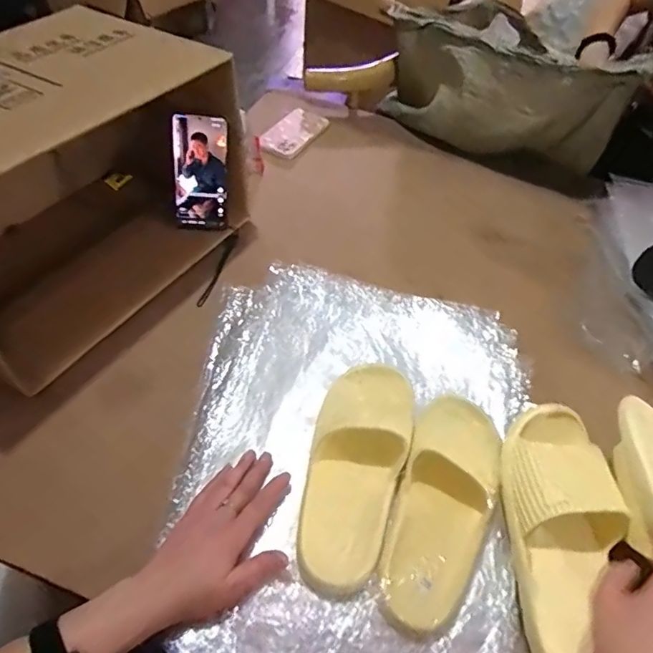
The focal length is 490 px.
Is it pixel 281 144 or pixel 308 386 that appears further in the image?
pixel 281 144

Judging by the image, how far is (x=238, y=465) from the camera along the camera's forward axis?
53.1 centimetres

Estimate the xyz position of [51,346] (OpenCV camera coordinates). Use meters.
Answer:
(-0.357, 0.026, 0.639)

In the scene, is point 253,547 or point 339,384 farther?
point 339,384

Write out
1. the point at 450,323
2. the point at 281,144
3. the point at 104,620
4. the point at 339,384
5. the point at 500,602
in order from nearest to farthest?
the point at 104,620 → the point at 500,602 → the point at 339,384 → the point at 450,323 → the point at 281,144

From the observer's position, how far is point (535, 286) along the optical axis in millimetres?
775

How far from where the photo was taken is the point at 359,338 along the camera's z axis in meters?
0.650

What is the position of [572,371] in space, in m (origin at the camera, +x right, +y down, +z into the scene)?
(0.357, 0.066, 0.715)

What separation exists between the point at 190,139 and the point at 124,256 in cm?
18.3

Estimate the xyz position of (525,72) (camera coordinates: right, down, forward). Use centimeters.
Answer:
(34.5, -44.0, 85.4)

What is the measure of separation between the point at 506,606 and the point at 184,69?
645 mm

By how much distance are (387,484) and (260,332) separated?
242 millimetres

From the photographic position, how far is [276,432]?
0.566 metres

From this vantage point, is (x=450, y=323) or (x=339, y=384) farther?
(x=450, y=323)

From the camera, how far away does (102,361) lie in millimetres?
609

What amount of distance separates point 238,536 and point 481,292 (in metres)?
0.521

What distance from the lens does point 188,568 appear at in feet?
1.473

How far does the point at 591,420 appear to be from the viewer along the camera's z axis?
69.8cm

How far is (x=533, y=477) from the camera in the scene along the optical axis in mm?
509

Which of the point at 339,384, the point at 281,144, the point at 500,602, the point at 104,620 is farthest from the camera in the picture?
the point at 281,144

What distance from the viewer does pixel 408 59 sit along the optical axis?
3.409 ft

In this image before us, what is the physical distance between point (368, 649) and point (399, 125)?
3.008ft

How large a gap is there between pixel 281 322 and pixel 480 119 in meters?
0.595
